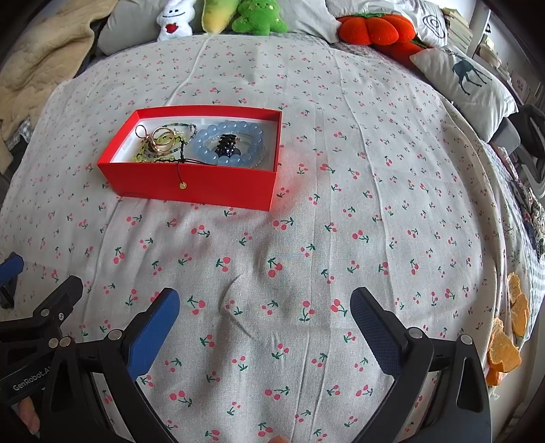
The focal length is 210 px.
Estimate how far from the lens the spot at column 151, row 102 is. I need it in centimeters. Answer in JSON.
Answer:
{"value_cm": 26.6}
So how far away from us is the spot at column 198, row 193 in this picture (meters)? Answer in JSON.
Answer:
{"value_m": 0.187}
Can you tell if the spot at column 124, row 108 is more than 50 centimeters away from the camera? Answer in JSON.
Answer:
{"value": false}
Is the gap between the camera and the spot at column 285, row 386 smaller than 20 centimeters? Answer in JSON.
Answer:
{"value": true}
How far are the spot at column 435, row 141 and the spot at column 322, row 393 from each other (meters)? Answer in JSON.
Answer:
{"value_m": 0.451}
